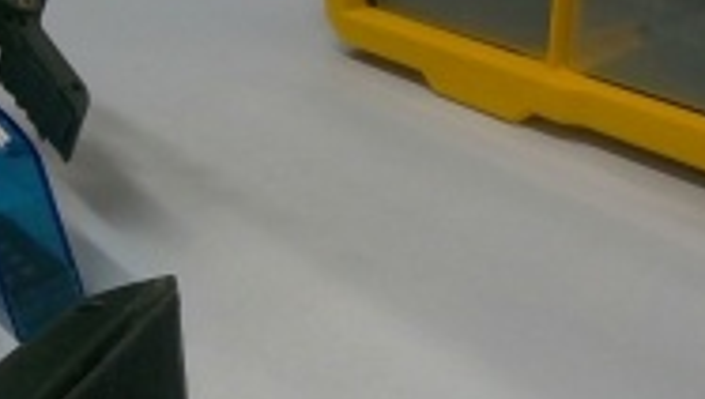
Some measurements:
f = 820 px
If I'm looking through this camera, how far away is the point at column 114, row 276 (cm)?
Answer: About 26.4 cm
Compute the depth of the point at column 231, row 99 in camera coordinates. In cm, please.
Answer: About 38.3 cm
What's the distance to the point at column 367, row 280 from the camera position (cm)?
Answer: About 25.3 cm
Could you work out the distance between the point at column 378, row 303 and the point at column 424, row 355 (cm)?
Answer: About 2.8 cm
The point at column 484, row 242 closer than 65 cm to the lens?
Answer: Yes
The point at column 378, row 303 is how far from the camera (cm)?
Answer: About 24.2 cm
